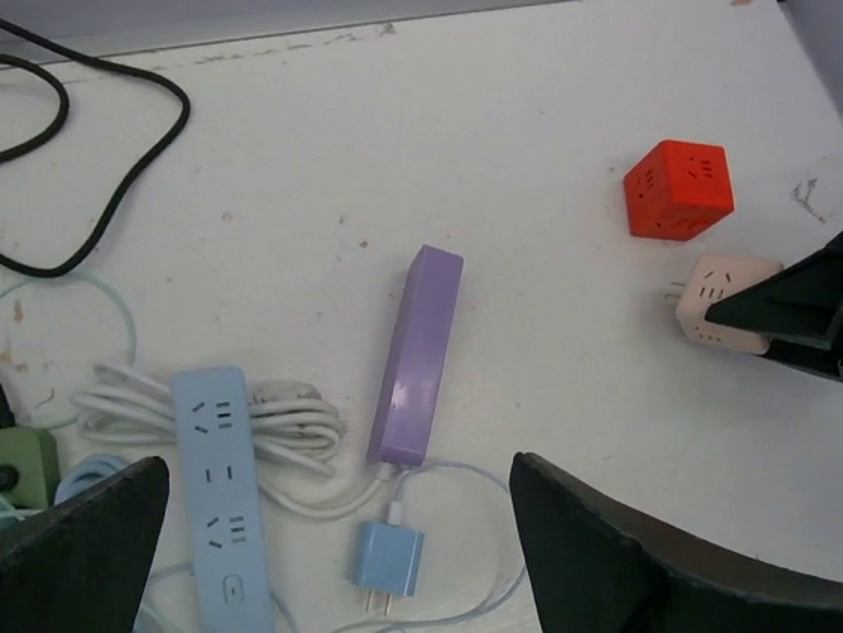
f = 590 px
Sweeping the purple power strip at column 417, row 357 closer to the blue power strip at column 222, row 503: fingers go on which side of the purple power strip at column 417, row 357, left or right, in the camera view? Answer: Right
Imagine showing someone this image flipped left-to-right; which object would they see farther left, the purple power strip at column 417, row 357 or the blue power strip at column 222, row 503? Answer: The purple power strip
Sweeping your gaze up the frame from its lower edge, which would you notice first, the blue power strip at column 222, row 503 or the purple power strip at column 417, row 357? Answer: The blue power strip
